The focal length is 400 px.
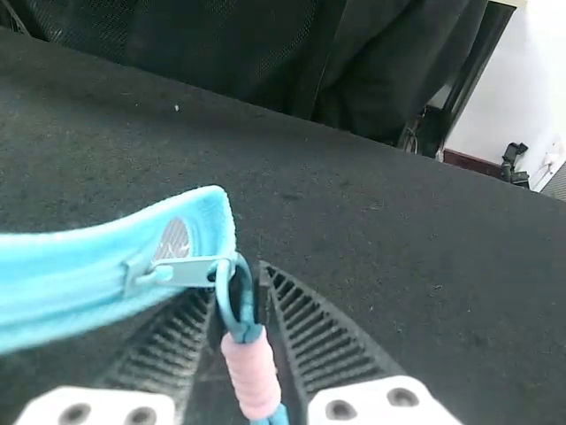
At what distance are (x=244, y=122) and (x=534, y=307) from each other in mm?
281

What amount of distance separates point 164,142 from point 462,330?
0.895ft

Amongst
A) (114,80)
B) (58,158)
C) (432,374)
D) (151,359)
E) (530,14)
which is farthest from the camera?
(530,14)

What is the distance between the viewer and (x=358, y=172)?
1.165 feet

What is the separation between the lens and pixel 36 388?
20.2 centimetres

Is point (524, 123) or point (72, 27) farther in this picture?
point (524, 123)

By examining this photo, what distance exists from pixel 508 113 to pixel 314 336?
0.981 meters

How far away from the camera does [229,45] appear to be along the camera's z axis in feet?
1.420

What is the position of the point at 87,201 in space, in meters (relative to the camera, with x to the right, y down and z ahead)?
(-0.138, -0.005, 0.294)

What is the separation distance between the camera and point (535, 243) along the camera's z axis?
12.51 inches

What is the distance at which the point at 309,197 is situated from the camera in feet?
1.067

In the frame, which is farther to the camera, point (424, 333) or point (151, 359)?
point (424, 333)

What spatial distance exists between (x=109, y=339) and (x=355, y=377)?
0.179m

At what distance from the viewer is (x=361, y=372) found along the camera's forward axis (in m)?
0.087

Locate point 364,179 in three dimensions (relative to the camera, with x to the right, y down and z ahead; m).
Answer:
(0.076, -0.025, 0.349)

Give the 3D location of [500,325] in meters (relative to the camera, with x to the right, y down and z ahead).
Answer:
(0.144, 0.076, 0.260)

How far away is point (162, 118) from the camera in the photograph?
380 mm

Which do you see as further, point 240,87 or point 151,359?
point 240,87

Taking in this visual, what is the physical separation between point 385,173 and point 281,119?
0.381 ft

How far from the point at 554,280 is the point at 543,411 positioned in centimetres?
10.7

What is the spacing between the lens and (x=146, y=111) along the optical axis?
385 millimetres

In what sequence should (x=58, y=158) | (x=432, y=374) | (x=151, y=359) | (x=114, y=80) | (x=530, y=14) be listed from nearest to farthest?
(x=151, y=359), (x=432, y=374), (x=58, y=158), (x=114, y=80), (x=530, y=14)

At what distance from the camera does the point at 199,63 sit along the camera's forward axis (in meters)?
0.456
